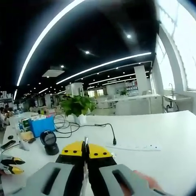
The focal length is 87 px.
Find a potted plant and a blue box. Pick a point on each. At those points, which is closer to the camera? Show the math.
Potted plant: pixel (77, 107), depth ≈ 84.8 cm
Blue box: pixel (41, 125), depth ≈ 65.6 cm
Comparison: 65.6 < 84.8
Closer: blue box
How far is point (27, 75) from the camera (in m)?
3.725
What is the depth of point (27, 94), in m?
5.385
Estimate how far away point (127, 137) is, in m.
0.460
